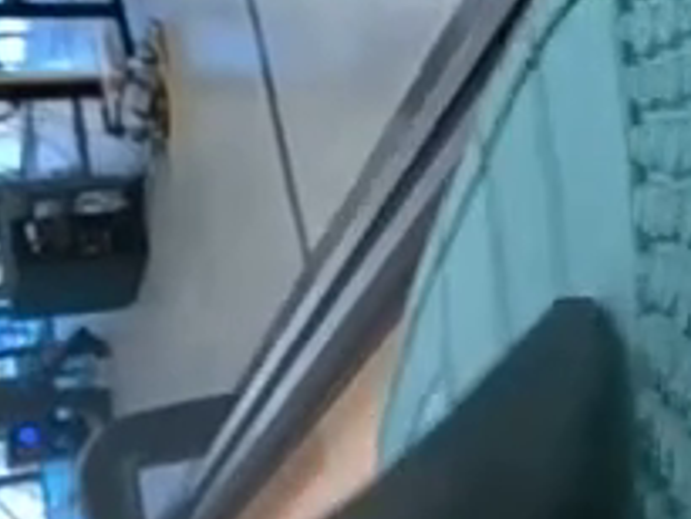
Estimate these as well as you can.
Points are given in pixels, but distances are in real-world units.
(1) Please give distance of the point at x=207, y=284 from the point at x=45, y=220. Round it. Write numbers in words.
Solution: one hundred sixteen centimetres
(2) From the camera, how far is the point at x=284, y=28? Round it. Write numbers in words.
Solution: two hundred ninety-one centimetres
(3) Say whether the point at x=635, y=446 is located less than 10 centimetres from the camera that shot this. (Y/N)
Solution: Y
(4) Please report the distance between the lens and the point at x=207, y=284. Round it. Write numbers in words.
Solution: three hundred eighty centimetres
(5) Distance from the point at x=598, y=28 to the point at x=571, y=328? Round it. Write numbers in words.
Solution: three centimetres
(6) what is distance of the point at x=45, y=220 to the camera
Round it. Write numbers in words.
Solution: four hundred sixty-eight centimetres
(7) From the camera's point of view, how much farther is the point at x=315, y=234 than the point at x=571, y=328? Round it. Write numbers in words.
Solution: two hundred seventy-six centimetres
